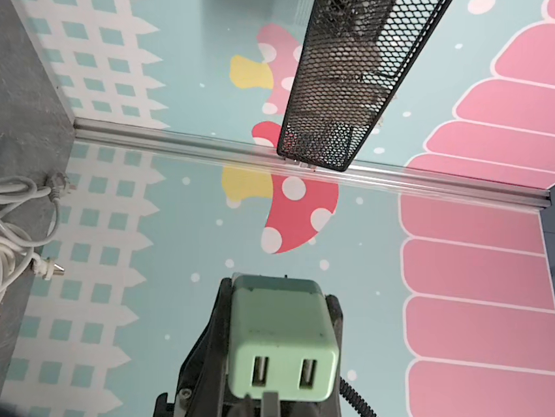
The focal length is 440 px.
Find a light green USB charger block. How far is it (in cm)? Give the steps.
Location: (283, 343)
Opposite edges: (230, 335), (336, 342)
Span in the image = sqrt((336 - 230)**2 + (342 - 335)**2) = 106 px
Real span ~ 4.0 cm
Depth = focal length * real span / span in the image = 440 * 4.0 / 106 = 16.6 cm
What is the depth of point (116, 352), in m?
0.706
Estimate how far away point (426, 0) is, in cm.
28.7
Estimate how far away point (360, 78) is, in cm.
36.8
